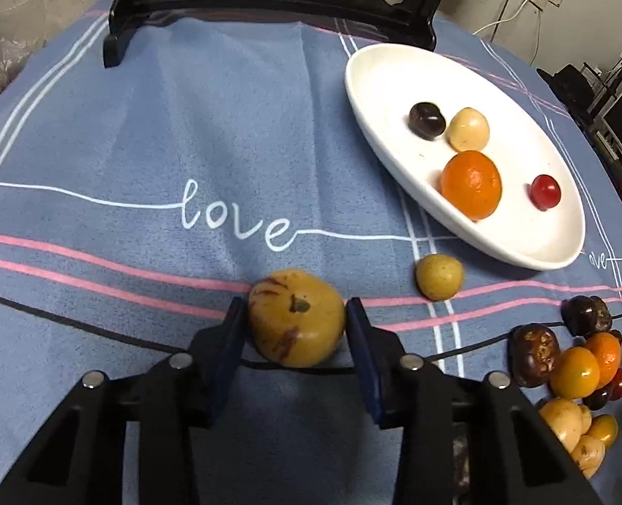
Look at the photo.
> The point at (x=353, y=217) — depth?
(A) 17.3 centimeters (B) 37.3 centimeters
(A)
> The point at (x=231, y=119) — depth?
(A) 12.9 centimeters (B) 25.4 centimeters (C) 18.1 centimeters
(C)
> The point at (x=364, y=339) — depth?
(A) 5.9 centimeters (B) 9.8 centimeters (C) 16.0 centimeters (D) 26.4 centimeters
(B)
